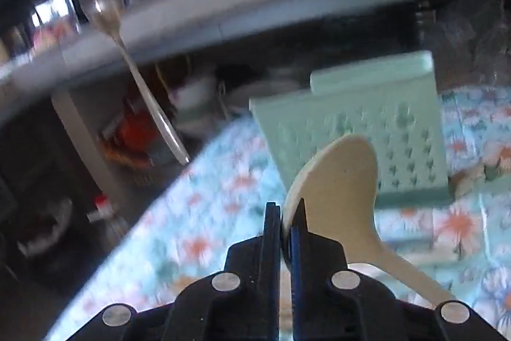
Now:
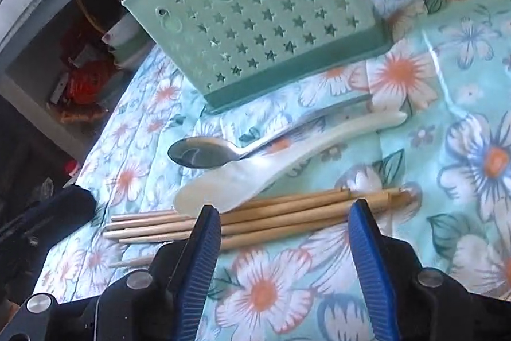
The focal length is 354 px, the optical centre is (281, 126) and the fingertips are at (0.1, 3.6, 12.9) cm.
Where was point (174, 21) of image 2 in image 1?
[291, 137]
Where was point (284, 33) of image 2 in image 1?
[378, 175]
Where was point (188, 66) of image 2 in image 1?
[289, 175]
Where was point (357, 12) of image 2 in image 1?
[438, 174]
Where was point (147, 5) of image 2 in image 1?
[272, 117]
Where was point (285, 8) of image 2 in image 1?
[386, 157]
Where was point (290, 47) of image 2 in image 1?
[379, 185]
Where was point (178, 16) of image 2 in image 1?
[297, 135]
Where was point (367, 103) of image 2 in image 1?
[430, 243]
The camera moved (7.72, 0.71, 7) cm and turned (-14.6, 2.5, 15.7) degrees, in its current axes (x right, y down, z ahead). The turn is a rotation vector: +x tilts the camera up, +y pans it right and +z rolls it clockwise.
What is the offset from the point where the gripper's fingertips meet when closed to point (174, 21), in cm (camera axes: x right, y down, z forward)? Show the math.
In image 1: (291, 137)
Lens distortion: too large to triangulate
Depth by eye ≈ 28.5 cm
Right of the camera ≈ -9.2 cm
Down from the camera ≈ -9.1 cm
Offset = (right, down, depth) − fingertips = (-9.2, -9.1, 28.5) − (0.1, 3.6, 12.9) = (-9.3, -12.7, 15.6) cm
Between the fingers? no
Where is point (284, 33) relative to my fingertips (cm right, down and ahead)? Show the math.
In image 1: (378, 175)
Lens distortion: small
Corrected for the turn = (378, 175) rotated by (14.6, -2.5, -15.7) degrees = (360, 59)
Shift in x = 360 − 284 = 76 px
Pixels from centre = 360 − 281 = 79 px
Depth = (focal length × move right − pixels from centre × move ahead) / shift = (354 × 7.72 − 79 × 7) / 76 = (2732.88 − 553) / 76 = 2179.88 / 76 = 28.7 cm
Right of the camera ≈ 0.2 cm
Down from the camera ≈ -7.7 cm
Offset = (right, down, depth) − fingertips = (0.2, -7.7, 28.7) − (0.1, 3.6, 12.9) = (0.1, -11.3, 15.8) cm
Between the fingers? no
